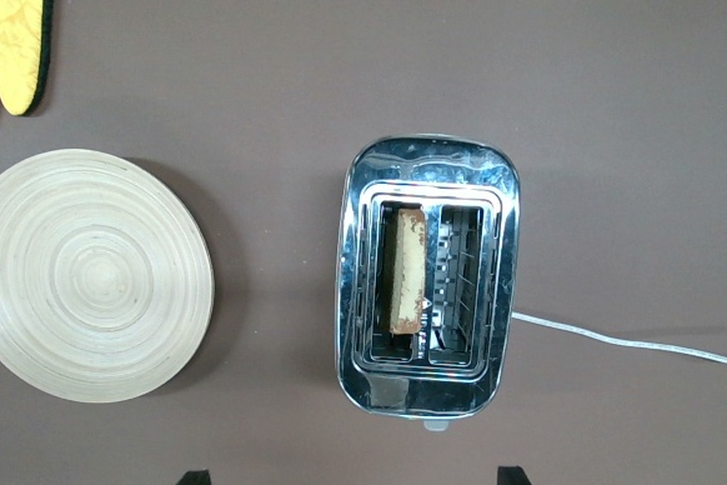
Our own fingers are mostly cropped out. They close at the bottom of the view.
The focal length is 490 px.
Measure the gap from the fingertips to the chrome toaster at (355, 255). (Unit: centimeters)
It's 27.0 centimeters.
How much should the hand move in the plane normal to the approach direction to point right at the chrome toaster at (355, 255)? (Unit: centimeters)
Shift 1.4 centimeters left and 6.9 centimeters up.
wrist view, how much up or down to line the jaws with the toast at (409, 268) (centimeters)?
Approximately 6.0 centimeters up.
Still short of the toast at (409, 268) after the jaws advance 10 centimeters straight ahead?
Yes
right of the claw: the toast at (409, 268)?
Yes
